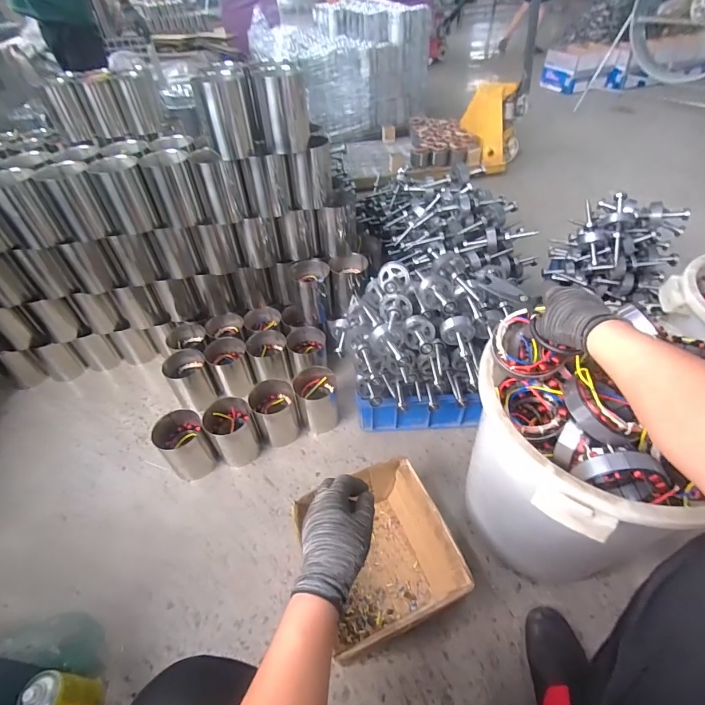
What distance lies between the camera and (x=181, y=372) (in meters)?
1.16

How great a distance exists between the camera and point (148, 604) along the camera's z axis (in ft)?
2.72

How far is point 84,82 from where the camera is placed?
1004mm

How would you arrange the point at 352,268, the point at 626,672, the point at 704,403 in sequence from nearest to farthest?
the point at 704,403
the point at 626,672
the point at 352,268

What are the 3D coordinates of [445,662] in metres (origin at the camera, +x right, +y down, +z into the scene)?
(0.180, 0.602, 0.751)

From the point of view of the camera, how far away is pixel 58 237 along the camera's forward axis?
3.280 feet

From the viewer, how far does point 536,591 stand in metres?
0.83

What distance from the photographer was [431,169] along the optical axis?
2.15 metres

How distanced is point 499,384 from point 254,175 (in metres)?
0.80

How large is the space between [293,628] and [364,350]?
60.9cm

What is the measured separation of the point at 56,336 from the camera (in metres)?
1.19

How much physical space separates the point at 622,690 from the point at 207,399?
1.08m

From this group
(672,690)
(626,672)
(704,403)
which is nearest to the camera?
(704,403)

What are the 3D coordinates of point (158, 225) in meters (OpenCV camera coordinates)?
(-0.525, -0.343, 1.049)

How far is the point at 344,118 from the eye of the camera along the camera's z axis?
2541 mm

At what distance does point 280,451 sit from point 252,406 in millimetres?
159

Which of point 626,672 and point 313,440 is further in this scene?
point 313,440

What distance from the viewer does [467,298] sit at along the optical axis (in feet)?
2.97

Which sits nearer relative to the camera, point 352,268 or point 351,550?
point 351,550

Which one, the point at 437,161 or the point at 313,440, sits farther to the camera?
the point at 437,161

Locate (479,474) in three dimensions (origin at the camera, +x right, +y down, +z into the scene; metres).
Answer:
(0.261, 0.251, 0.796)

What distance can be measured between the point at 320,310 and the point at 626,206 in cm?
100.3

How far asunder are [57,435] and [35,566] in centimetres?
36.5
